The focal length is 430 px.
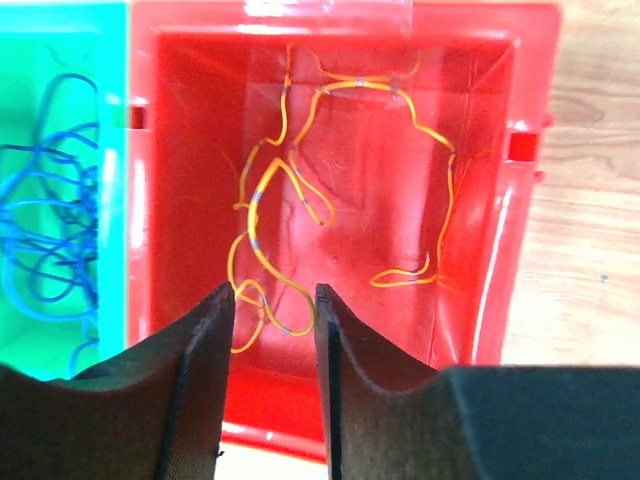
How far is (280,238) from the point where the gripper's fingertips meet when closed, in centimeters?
6.4

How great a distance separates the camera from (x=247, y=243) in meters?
0.211

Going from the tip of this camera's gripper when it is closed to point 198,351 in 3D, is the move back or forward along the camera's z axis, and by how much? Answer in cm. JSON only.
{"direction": "back", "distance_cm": 5.9}

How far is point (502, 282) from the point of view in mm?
121

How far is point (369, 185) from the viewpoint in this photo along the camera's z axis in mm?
197

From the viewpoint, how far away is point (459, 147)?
0.186 metres

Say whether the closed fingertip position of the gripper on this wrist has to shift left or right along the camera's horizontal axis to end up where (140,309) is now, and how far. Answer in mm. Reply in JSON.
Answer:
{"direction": "left", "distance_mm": 46}

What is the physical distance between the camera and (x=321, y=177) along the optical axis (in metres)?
0.200

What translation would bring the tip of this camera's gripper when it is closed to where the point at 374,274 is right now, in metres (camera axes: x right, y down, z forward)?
(0.041, -0.003, 0.055)

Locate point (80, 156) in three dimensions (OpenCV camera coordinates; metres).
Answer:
(-0.129, -0.045, 0.222)

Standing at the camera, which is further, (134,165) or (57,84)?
(57,84)

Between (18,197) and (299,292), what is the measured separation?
0.520ft

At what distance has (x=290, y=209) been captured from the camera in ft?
0.674

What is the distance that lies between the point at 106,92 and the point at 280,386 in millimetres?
151

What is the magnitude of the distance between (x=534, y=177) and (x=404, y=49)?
5.0 cm

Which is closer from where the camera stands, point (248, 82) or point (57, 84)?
point (248, 82)

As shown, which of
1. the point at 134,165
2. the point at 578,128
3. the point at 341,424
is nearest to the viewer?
the point at 341,424

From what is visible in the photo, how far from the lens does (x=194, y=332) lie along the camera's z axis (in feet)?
0.313

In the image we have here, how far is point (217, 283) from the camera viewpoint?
19.2 cm

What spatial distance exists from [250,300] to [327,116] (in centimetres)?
9.7

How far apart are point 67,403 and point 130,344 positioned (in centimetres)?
11.4

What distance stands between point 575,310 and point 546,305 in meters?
0.012

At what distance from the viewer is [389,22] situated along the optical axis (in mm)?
113

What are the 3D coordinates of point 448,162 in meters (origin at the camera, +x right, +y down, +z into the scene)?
(0.055, -0.033, 0.188)

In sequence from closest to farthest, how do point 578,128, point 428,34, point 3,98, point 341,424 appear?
point 341,424, point 428,34, point 578,128, point 3,98

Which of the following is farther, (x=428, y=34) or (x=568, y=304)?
(x=568, y=304)

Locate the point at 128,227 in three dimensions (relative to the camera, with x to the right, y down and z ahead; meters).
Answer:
(-0.064, -0.004, 0.138)
